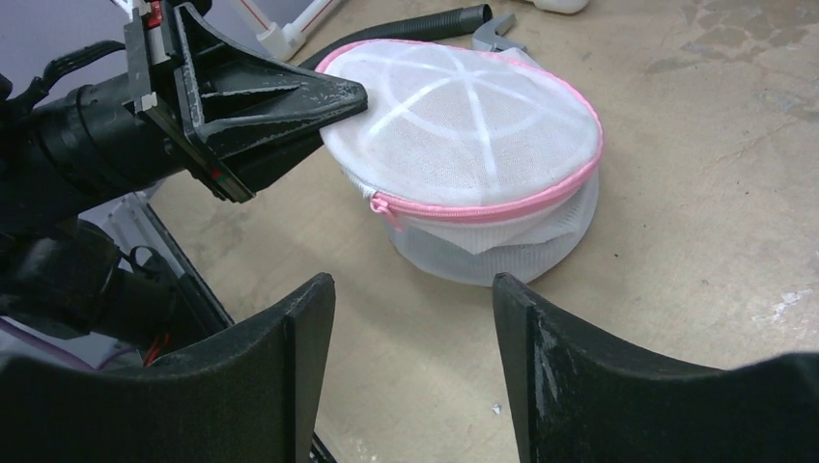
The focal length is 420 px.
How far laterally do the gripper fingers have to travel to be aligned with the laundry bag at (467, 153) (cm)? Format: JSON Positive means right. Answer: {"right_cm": 2.6}
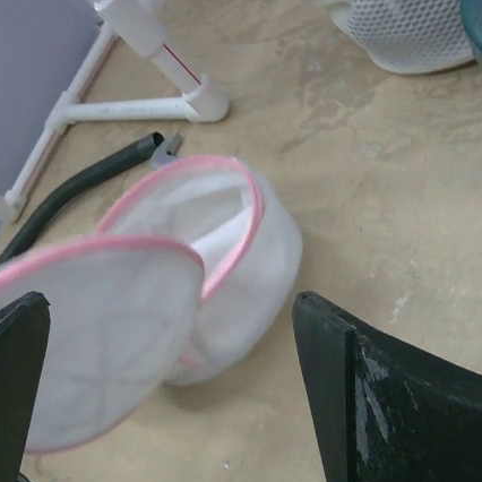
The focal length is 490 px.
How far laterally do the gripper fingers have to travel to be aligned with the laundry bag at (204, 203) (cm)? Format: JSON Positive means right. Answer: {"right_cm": 2.2}
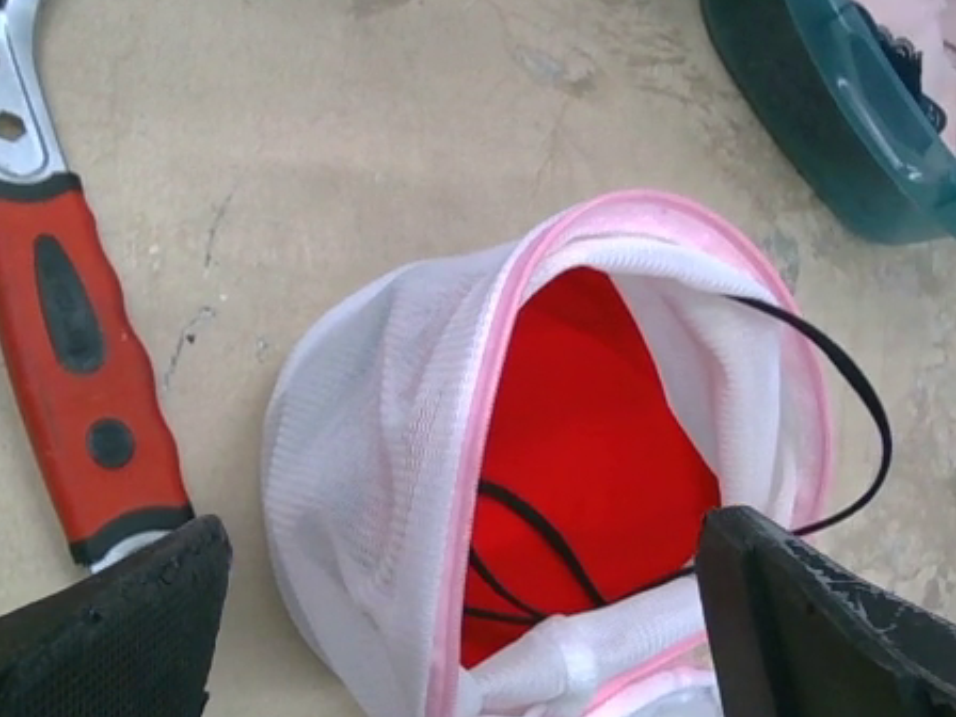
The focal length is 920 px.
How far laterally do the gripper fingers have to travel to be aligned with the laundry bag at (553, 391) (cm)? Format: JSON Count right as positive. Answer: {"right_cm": 1.7}
